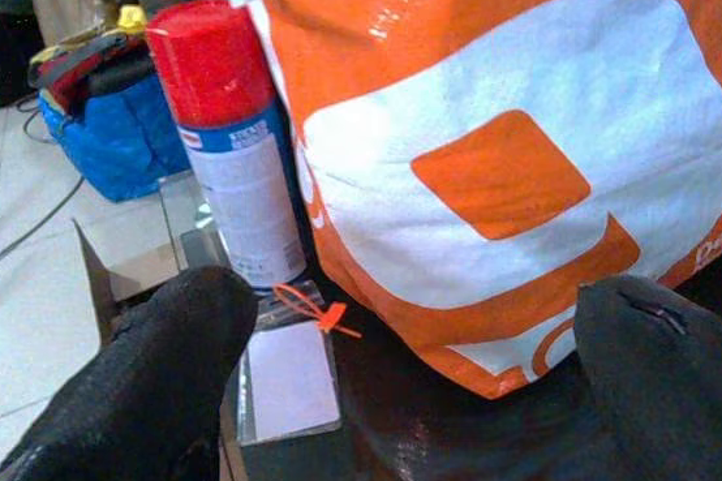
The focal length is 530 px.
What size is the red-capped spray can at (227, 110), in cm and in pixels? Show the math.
Real span: about 18.8 cm
Endpoints: (189, 3), (288, 280)
Apparent span = sqrt((288 - 189)^2 + (280 - 3)^2) = 294 px
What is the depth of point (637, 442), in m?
0.078
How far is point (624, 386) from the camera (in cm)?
8.2
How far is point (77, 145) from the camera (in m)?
1.362
